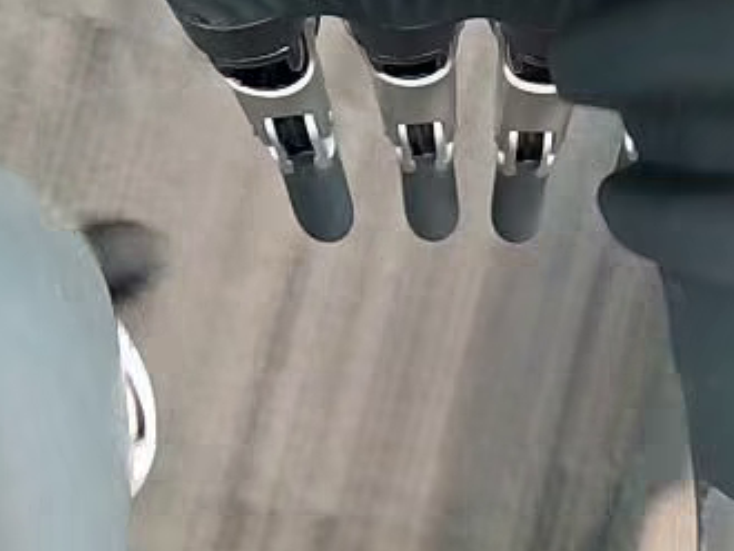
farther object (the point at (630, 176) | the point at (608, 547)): point at (608, 547)
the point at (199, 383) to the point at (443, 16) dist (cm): 55.3
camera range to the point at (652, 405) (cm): 66.6
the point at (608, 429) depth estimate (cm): 65.7
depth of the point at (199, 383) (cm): 60.3
